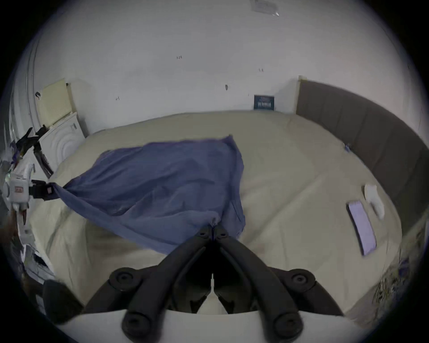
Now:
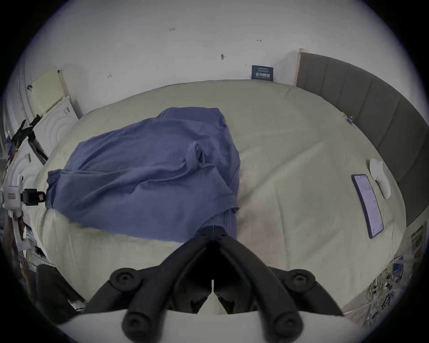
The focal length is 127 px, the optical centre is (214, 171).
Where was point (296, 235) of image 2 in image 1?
[294, 256]
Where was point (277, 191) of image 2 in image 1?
[279, 222]
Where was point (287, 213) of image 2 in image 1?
[287, 239]
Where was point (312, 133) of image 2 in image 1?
[310, 166]
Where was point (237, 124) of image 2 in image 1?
[244, 162]
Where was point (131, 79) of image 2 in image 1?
[141, 104]
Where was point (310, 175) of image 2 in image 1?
[307, 206]
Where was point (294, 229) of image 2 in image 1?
[293, 252]
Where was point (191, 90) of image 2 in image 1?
[199, 121]
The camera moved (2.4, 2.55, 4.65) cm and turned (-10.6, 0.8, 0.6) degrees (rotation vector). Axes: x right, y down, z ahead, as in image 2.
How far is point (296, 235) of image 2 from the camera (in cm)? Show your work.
Match in image 1: (294, 256)
Lens distortion: too large to triangulate
Depth ~ 14.0 cm
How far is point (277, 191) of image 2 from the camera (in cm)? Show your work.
Match in image 1: (279, 222)
Lens distortion: too large to triangulate
Depth ~ 18.6 cm
